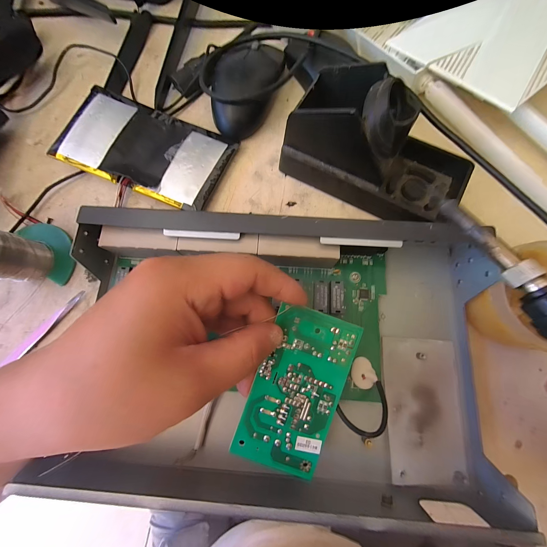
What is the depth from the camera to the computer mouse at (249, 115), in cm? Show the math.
Edge pixels: (262, 43), (225, 138)
Real size parallel to the image plane ≈ 9.8 cm
Size in the image = sqrt((262 - 225)^2 + (138 - 43)^2) = 102 px
Focal length ≈ 240 px
Distance = focal length * real size / size in the image = 240 * 9.8 / 102 = 23.1 cm
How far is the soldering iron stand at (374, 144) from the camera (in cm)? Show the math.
Edge pixels: (295, 107), (466, 187)
Real size parallel to the image plane ≈ 14.7 cm
Size in the image = sqrt((466 - 295)^2 + (187 - 107)^2) = 189 px
Distance = focal length * real size / size in the image = 240 * 14.7 / 189 = 18.7 cm
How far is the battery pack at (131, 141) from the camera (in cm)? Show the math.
Edge pixels: (70, 120), (219, 180)
Real size parallel to the image plane ≈ 14.7 cm
Size in the image = sqrt((219 - 70)^2 + (180 - 120)^2) = 161 px
Distance = focal length * real size / size in the image = 240 * 14.7 / 161 = 21.9 cm
